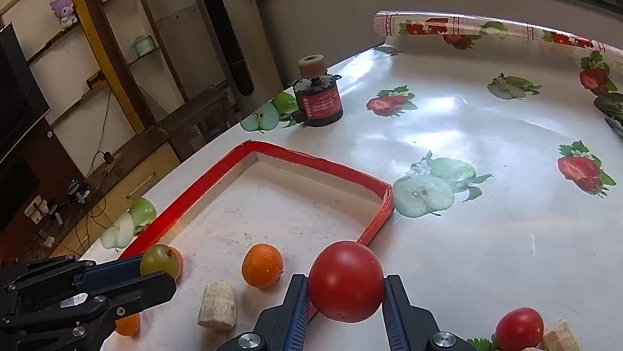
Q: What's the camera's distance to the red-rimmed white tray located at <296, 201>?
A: 29.7 centimetres
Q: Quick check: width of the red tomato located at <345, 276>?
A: 2.9 centimetres
